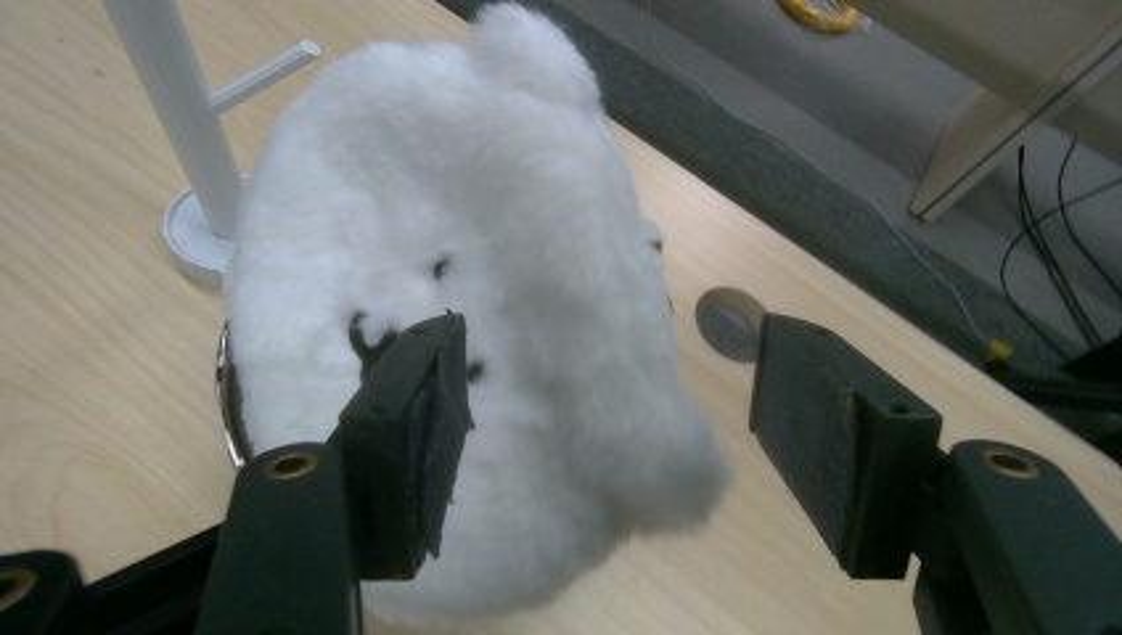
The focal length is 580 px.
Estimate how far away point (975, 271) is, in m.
1.371
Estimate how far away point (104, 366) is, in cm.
24.1
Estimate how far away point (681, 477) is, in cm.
11.1
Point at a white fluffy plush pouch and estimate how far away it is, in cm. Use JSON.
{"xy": [443, 202], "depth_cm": 13.9}
